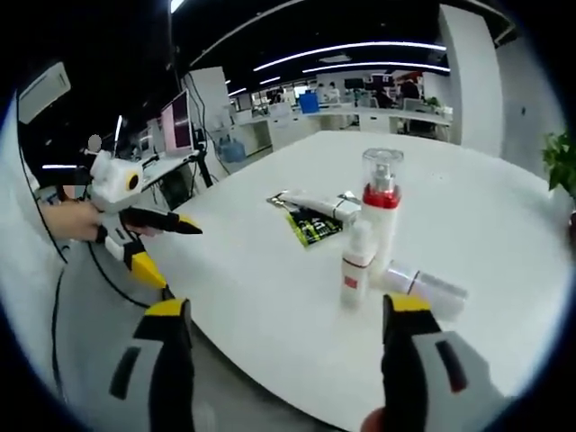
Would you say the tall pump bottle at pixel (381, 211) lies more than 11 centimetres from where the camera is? Yes
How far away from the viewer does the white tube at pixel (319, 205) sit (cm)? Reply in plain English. In this image, the depth of the white tube at pixel (319, 205) is roughly 35.6 centimetres.
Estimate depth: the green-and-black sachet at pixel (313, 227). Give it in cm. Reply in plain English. The camera sees the green-and-black sachet at pixel (313, 227) at a depth of 34.2 centimetres.
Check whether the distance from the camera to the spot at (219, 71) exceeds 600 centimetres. No
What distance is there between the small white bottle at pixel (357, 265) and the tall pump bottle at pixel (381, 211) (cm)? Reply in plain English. The actual distance between the small white bottle at pixel (357, 265) and the tall pump bottle at pixel (381, 211) is close to 5.6 centimetres.
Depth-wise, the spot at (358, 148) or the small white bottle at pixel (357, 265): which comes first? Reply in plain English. Measured from the camera, the closer of the spot at (358, 148) and the small white bottle at pixel (357, 265) is the small white bottle at pixel (357, 265).
